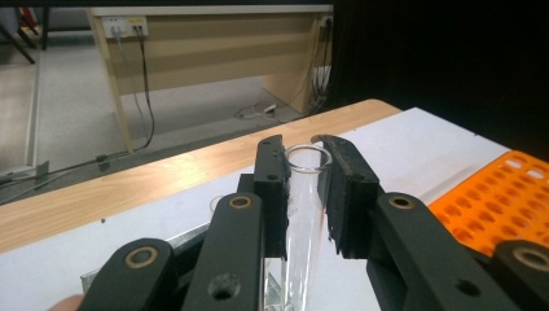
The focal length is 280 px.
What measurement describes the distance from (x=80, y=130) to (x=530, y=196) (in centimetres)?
203.3

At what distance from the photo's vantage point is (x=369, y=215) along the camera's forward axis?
0.08 m

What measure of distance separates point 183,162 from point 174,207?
11.4cm

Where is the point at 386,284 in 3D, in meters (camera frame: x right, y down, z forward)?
(0.028, 0.032, 0.070)

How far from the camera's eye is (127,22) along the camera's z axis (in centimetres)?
118.5

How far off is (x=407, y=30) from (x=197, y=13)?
95.1 cm

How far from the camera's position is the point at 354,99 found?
1.48 m

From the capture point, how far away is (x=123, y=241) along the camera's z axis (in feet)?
0.90

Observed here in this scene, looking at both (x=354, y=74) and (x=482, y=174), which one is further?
(x=354, y=74)

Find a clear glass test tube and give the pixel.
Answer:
[302,214]

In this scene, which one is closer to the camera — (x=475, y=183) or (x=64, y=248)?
(x=64, y=248)

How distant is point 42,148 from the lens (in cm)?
153.2

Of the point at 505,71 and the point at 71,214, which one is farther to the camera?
the point at 505,71

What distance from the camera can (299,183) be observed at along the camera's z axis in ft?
0.29

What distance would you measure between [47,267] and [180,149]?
4.431 ft

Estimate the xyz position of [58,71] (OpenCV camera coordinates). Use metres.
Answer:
(-1.909, -0.741, 2.469)

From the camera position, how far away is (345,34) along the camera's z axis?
1325 millimetres

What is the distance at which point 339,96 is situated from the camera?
1486mm
